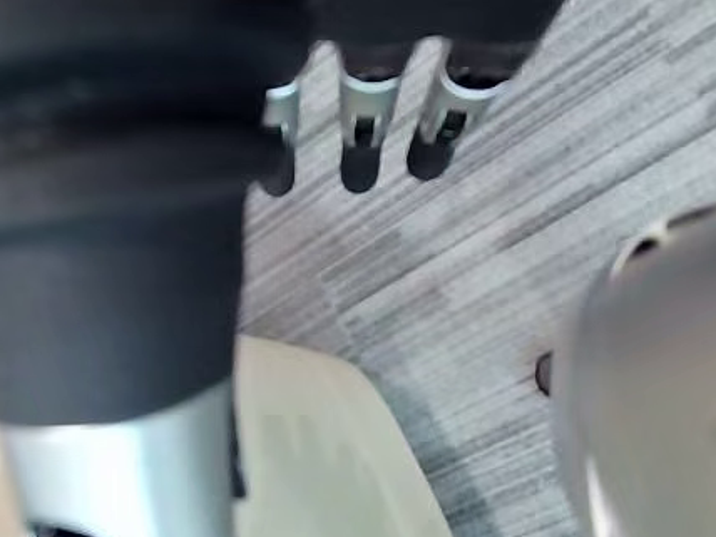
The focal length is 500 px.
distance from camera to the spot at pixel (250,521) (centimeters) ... 22.3
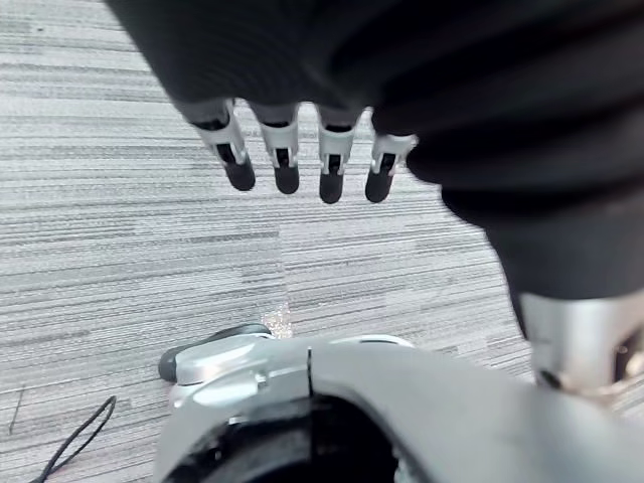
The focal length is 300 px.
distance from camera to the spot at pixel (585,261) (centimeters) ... 7.3
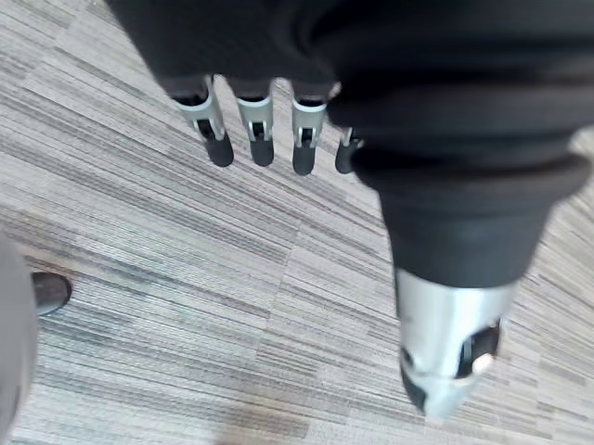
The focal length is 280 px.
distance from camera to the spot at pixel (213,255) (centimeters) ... 53.5
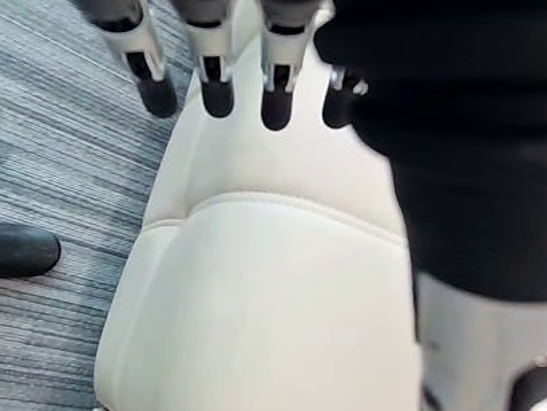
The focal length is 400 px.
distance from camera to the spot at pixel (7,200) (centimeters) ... 51.0
